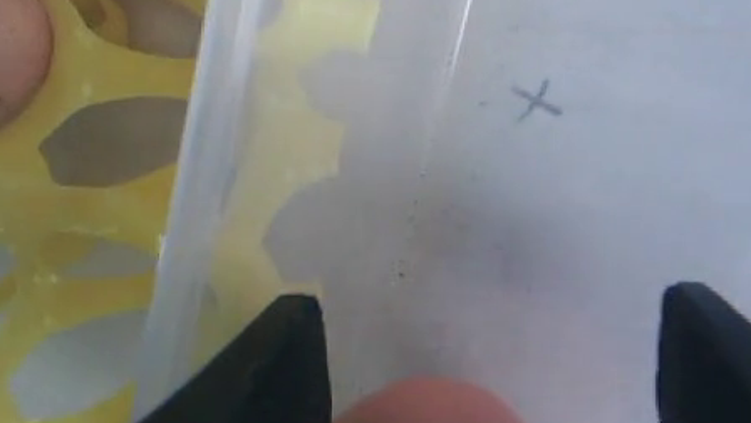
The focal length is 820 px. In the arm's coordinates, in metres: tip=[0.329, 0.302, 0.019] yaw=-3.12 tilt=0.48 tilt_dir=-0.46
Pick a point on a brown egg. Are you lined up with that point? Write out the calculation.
Brown egg: at (0, 42)
Where the gripper would land: (567, 278)
Error right in the image ≈ -0.091 m
Error up in the image ≈ 0.041 m
Image right, in the arm's axes = (cos(yaw), sin(yaw)) = (cos(-3.12), sin(-3.12)) = (-1.000, -0.022)
Image up, in the arm's axes = (-sin(yaw), cos(yaw)) = (0.022, -1.000)
Move = error right × image right + error up × image up = -0.091 × (-1.000, -0.022) + 0.041 × (0.022, -1.000) = (0.092, -0.039) m
New position = tip + move = (0.329, 0.302) + (0.092, -0.039) = (0.421, 0.263) m
Length of the move = √(0.092² + (-0.039)²) = 0.100 m
Lined up (within 0.02 m)? 0.100 ≥ 0.02, so no
